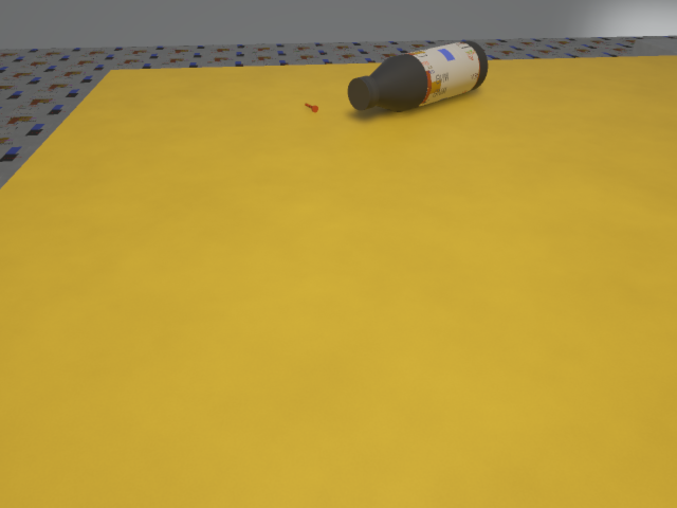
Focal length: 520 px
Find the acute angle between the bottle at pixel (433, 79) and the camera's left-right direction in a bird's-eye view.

Around 42°

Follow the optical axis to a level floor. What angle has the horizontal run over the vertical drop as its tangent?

Around 57°

